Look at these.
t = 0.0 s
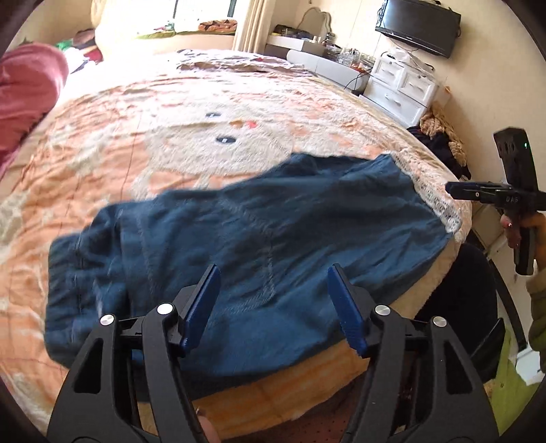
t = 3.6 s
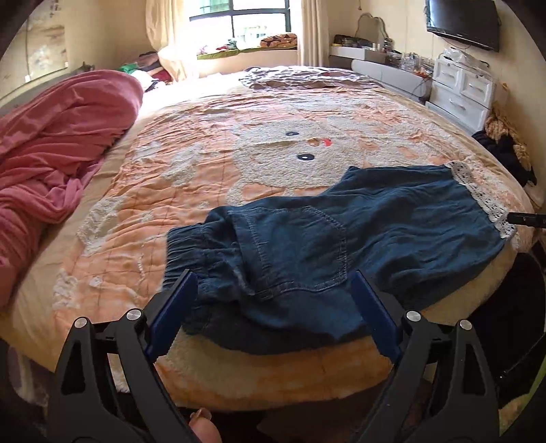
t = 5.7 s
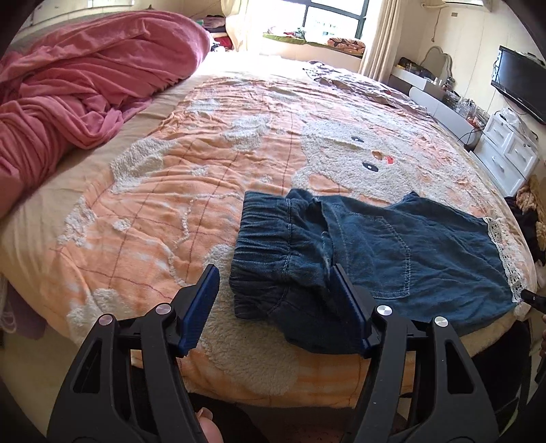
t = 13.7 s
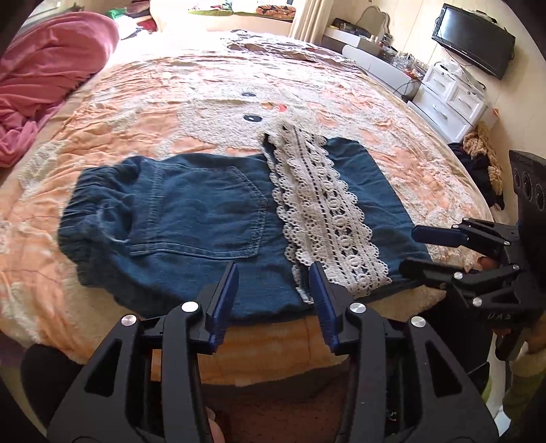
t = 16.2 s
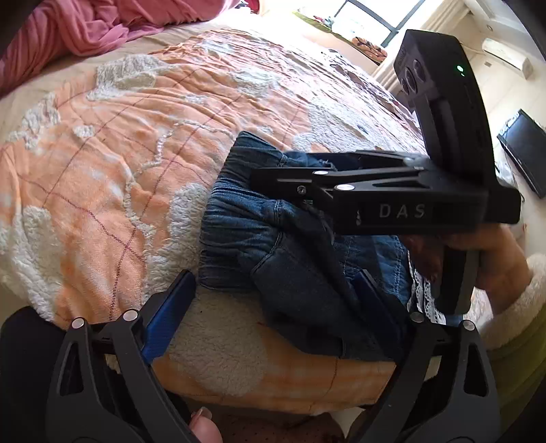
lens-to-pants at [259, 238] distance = 10.0 cm.
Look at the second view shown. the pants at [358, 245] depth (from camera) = 19.9 cm.
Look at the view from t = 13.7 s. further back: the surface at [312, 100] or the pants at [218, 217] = The surface at [312, 100].
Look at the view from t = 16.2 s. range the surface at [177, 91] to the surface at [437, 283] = 32.0 cm.
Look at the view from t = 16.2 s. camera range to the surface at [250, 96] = 24.7 cm.
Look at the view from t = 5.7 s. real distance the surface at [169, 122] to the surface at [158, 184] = 23.1 cm.
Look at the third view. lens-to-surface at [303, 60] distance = 221.9 cm.
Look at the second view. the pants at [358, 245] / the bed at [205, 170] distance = 27.9 cm.
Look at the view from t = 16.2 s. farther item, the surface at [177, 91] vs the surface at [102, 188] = The surface at [177, 91].
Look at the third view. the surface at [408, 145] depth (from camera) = 46.5 cm.
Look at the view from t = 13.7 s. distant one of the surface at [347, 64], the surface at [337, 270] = The surface at [347, 64].
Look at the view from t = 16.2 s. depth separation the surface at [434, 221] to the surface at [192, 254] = 4.4 cm.
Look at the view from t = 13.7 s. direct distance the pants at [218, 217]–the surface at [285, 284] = 7.6 cm.
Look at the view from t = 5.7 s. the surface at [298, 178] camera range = 29.2 cm.
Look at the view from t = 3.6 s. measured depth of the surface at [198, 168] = 35.6 cm.
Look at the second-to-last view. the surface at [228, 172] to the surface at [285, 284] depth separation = 4.5 cm.
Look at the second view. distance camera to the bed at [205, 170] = 35.2 cm.
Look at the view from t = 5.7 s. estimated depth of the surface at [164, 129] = 35.6 cm.
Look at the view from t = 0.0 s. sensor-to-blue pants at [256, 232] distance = 16.9 cm.
